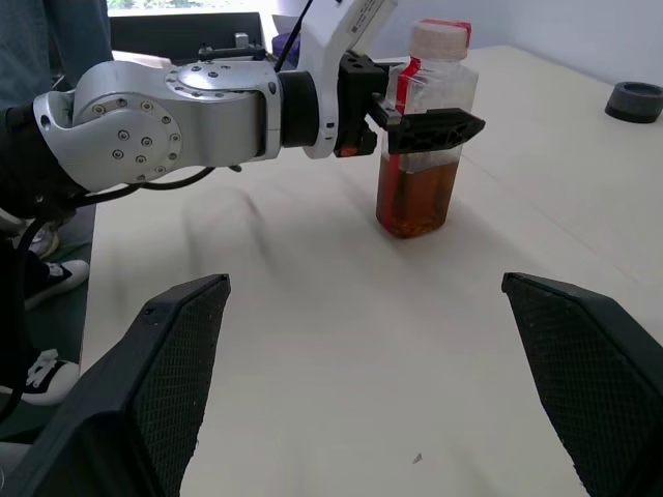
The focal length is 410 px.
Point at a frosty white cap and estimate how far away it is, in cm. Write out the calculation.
Position in the image: (438, 38)
Edge pixels: (410, 39), (469, 39)
Apparent size = 469 - 410 = 59 px
Real size ≈ 3.7 cm
Distance = focal length * real size / apparent size = 410 * 3.7 / 59 = 25.7 cm
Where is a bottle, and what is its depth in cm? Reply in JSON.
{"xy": [415, 186], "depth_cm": 31.5}
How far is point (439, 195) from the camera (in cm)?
33.1
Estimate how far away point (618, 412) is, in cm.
6.4
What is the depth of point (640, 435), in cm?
6.0
